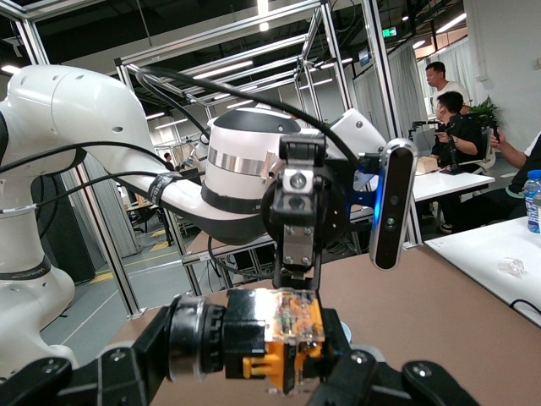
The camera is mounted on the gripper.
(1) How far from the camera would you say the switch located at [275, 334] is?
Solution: 123 millimetres
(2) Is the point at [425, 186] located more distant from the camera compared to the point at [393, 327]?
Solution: Yes
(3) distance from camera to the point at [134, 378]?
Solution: 97 millimetres
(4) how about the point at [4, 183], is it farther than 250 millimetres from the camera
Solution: Yes
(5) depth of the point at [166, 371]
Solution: 133 millimetres
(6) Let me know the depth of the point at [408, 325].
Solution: 829 millimetres
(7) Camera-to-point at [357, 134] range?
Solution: 281 millimetres
